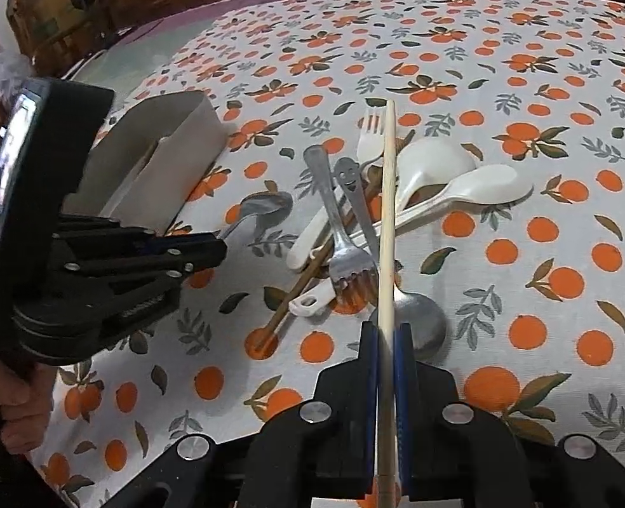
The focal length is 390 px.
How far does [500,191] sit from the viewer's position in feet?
0.721

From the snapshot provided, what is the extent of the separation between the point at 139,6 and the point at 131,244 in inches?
78.53

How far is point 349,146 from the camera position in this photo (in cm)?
31.0

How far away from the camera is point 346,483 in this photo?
0.068 meters

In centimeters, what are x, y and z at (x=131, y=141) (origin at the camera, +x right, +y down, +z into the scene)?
(-20.6, -12.0, 39.1)

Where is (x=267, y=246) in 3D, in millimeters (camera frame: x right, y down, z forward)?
(-31, -5, 271)

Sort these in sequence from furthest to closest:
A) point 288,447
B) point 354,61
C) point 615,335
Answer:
point 354,61
point 615,335
point 288,447

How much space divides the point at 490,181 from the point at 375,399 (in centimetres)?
18.3

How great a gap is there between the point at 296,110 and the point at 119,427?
1.030 feet

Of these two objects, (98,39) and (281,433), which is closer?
(281,433)

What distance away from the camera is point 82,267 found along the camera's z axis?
0.522ft

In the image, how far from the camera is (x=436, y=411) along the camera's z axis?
8.1 centimetres

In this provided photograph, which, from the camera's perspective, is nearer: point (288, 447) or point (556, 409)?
point (288, 447)

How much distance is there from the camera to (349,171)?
273 millimetres

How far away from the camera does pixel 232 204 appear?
0.309m

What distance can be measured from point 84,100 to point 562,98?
1.165ft

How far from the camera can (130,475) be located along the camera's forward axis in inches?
7.72

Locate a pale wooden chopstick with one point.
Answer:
[386, 218]
